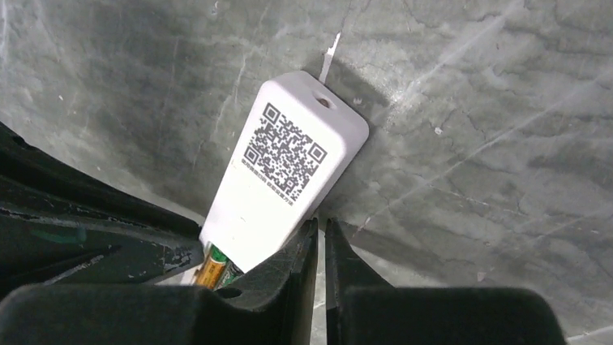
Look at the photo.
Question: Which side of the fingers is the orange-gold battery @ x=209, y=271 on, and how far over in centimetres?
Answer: 5.6 centimetres to the left

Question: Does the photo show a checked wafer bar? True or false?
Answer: false

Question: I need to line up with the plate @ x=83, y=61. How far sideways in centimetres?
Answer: No plate in view, so I can't say.

